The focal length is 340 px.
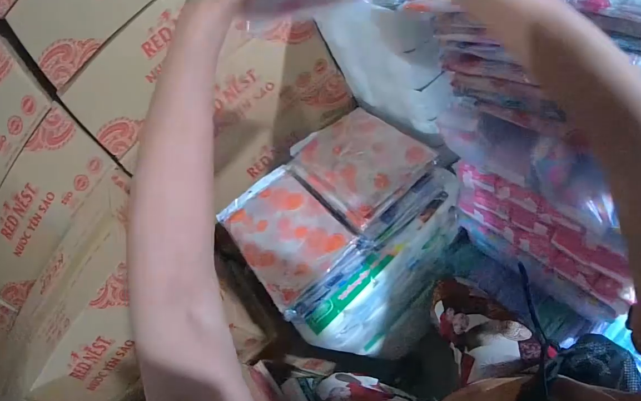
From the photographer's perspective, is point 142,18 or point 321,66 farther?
point 321,66

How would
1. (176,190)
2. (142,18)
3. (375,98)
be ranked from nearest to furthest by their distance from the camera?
(176,190), (142,18), (375,98)

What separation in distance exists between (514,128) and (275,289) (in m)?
0.513

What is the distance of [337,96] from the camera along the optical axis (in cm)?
90.7

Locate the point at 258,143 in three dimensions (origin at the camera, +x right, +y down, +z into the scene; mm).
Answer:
(-164, -145, 881)

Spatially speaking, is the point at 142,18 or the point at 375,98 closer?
the point at 142,18

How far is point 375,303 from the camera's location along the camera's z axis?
28.27 inches

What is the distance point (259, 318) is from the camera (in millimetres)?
832

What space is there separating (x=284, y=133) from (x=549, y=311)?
2.509ft

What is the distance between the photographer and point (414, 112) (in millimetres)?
687

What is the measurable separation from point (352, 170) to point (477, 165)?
0.268m

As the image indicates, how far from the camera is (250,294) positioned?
90.0 cm

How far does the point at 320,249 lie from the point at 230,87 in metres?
0.423

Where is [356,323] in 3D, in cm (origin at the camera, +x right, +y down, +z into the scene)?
(7.2, 27.4, 72.4)

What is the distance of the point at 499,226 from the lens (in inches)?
22.63

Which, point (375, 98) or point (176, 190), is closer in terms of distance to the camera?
point (176, 190)

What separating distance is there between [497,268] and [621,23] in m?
0.583

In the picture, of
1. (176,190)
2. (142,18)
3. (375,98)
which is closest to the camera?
(176,190)

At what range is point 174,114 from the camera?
206mm

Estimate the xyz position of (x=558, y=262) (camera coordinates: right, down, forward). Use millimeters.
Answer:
(398, 121, 477)

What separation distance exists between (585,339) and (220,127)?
0.837 meters

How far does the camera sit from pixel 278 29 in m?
0.730

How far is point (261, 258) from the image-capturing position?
70.1cm
